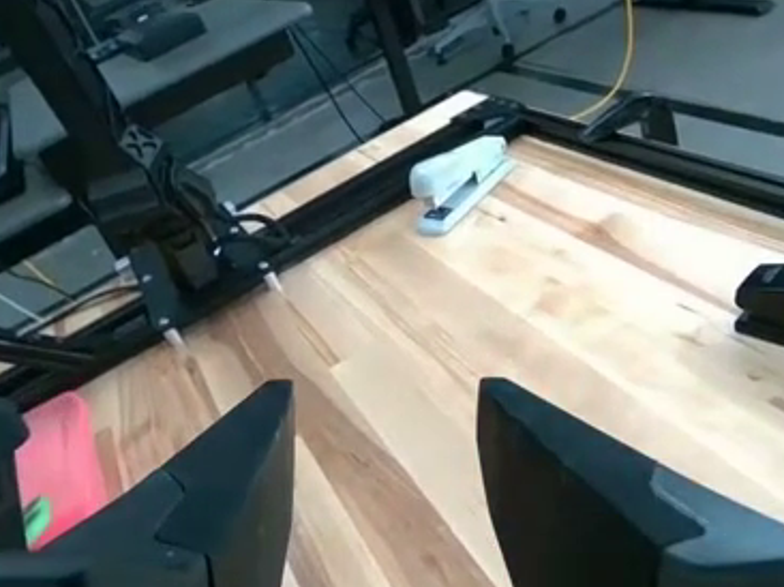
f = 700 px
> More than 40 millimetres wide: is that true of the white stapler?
Yes
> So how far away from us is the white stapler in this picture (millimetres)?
Approximately 648 millimetres
